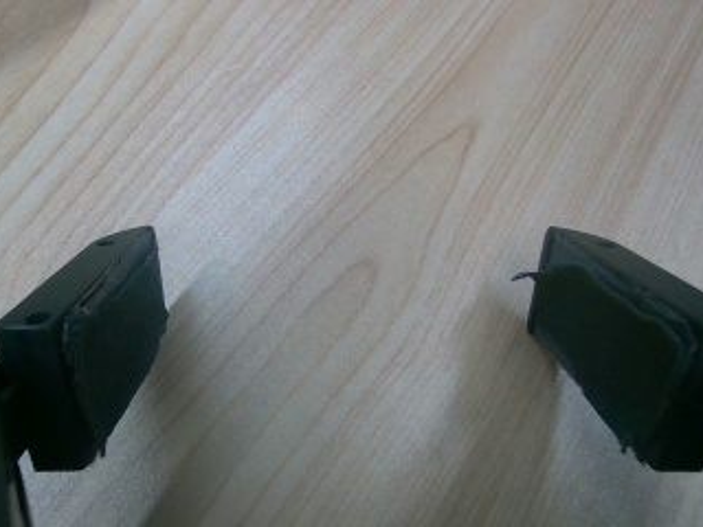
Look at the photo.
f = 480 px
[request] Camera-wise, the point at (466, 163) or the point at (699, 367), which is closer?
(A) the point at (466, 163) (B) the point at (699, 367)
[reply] B
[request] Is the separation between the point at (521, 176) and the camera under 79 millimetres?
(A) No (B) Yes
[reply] A
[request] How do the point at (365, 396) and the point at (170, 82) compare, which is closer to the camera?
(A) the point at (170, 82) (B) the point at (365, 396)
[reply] B
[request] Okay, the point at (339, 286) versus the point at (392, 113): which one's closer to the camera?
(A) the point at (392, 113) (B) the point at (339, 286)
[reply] B
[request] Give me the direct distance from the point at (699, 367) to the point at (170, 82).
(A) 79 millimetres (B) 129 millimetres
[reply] B
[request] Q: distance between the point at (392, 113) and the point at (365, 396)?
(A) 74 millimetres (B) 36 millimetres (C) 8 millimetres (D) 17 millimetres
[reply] A
